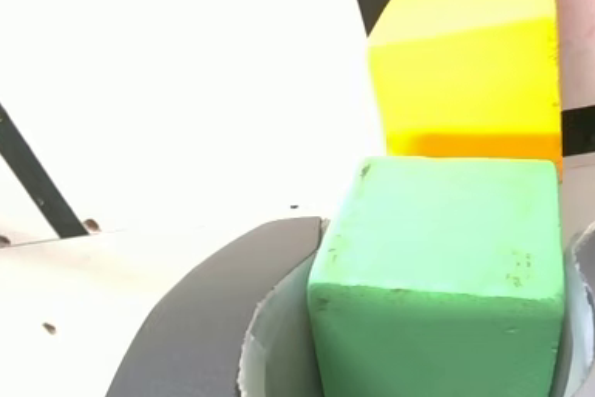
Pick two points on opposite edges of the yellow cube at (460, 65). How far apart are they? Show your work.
Actual size: about 3.9 cm
Opposite edges: (368, 70), (556, 61)
Size in pixels = sqrt((556 - 368)^2 + (70 - 61)^2) = 188 px
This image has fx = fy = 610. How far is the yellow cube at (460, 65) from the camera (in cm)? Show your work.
Distance = focal length * actual size / size in pixels = 610 * 3.9 / 188 = 12.7 cm
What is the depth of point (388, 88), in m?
0.135
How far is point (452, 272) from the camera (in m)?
0.095
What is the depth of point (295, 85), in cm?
22.8
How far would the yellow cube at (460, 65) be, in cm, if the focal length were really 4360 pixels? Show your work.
Distance = focal length * actual size / size in pixels = 4360 * 3.9 / 188 = 90.4 cm
